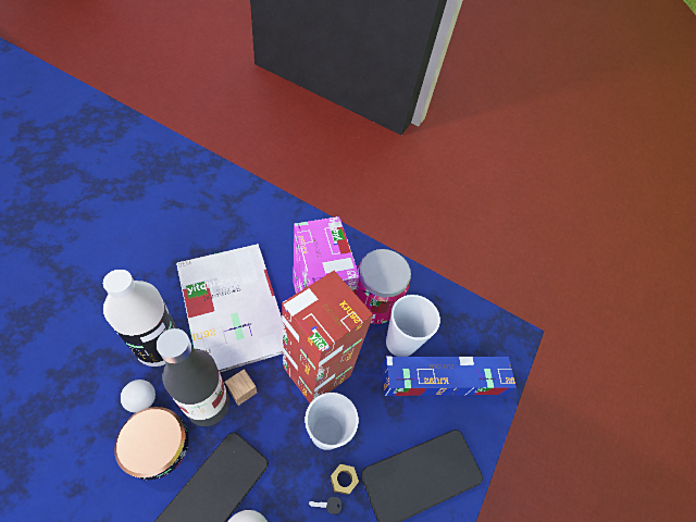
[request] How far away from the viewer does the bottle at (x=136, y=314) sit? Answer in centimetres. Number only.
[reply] 53.6
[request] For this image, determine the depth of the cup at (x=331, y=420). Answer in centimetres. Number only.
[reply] 63.9
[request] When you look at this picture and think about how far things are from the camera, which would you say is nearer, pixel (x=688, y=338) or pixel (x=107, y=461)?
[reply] pixel (x=107, y=461)
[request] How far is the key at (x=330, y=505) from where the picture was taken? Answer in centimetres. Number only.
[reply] 58.4
